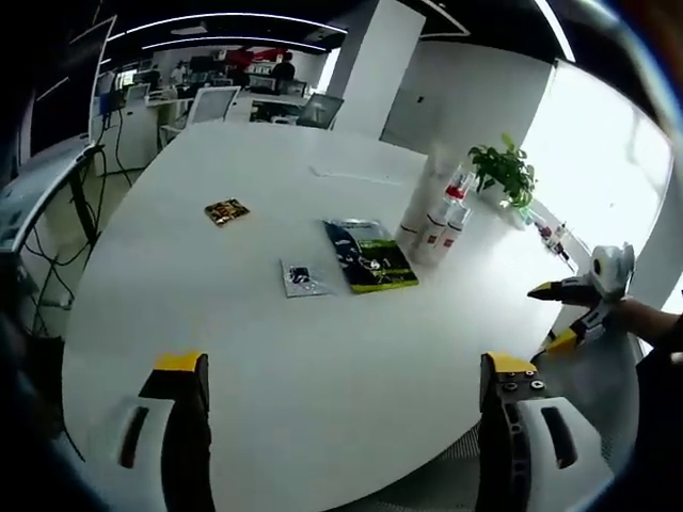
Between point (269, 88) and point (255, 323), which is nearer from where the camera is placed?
point (255, 323)

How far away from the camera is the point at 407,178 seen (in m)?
0.717

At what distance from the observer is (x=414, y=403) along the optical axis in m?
0.188

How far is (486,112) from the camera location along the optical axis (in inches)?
76.91

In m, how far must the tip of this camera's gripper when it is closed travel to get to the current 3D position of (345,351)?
0.107

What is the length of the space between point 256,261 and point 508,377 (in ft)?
0.915

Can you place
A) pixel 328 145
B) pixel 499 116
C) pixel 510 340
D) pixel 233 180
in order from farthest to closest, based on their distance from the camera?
1. pixel 499 116
2. pixel 328 145
3. pixel 233 180
4. pixel 510 340

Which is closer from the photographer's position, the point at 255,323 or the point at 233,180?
the point at 255,323

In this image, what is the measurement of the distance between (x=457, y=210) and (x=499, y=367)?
294mm

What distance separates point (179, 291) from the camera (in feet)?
0.669

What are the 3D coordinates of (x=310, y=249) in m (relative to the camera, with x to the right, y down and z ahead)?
(-0.051, -0.009, 0.319)

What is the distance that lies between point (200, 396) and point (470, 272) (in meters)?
0.454

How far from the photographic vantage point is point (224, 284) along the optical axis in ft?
0.766

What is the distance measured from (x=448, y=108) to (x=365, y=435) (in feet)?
11.238

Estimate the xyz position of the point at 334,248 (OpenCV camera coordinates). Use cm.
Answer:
(-1.7, -1.1, 33.0)

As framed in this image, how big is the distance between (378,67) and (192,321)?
311.9 centimetres

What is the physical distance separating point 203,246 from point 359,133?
297.2 centimetres

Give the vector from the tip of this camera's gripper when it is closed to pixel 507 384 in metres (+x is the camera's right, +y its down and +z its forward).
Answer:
(0.066, 0.000, -0.064)

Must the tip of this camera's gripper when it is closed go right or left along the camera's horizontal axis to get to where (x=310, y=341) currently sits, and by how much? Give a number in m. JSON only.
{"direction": "left", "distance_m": 0.034}

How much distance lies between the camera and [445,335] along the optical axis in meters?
0.267

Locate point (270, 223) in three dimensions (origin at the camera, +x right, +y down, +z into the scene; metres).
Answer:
(-0.118, -0.050, 0.336)

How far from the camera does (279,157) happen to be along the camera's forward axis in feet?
1.828

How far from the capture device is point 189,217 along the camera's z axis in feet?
0.960

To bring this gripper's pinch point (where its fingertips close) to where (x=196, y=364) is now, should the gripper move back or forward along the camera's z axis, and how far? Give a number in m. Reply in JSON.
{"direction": "back", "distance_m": 0.042}

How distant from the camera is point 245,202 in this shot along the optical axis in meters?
0.361

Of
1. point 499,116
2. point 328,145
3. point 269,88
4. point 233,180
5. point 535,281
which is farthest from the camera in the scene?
point 269,88
